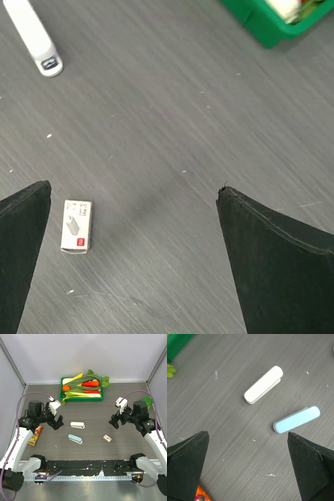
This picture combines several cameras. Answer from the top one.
Query: Distance of the green tray seen at (255, 16) from the gripper fingertips? Tell me briefly.
Result: My estimate: 32.3 centimetres.
